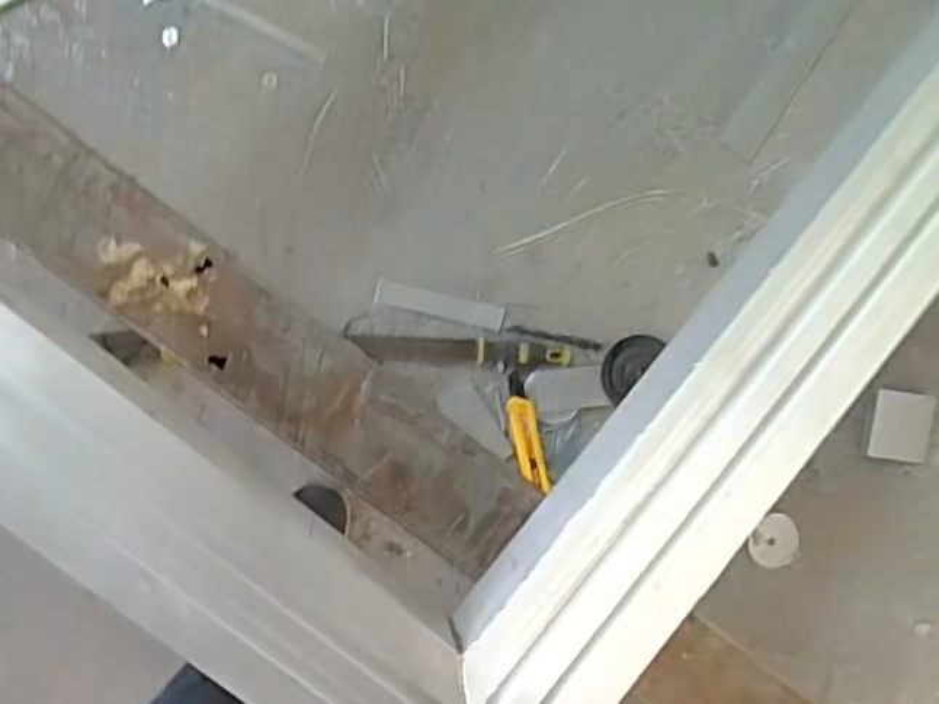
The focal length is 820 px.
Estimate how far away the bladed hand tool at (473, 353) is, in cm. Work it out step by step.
Opposite edges: (358, 347), (573, 357)
Actual size across the line of sight: about 26.1 cm
Size in the image = sqrt((573 - 358)^2 + (357 - 347)^2) = 215 px
Depth = focal length * actual size / size in the image = 820 * 26.1 / 215 = 99.5 cm
